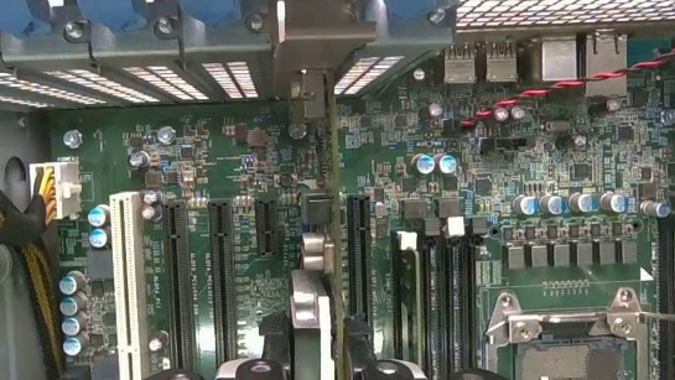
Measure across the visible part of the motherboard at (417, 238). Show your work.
Physical span ≈ 27.0 cm
Edges: (84, 213), (671, 257)
Span in pixels = √((671 − 84)² + (257 − 213)²) = 589 px
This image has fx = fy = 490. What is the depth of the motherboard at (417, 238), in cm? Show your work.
Depth = focal length × physical span ÷ span in pixels = 490 × 27.0 ÷ 589 = 22.5 cm
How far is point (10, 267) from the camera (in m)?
0.181
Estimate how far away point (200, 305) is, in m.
0.221
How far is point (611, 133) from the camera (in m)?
0.222
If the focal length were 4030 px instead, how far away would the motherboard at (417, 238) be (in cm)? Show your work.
Depth = focal length × physical span ÷ span in pixels = 4030 × 27.0 ÷ 589 = 184.7 cm
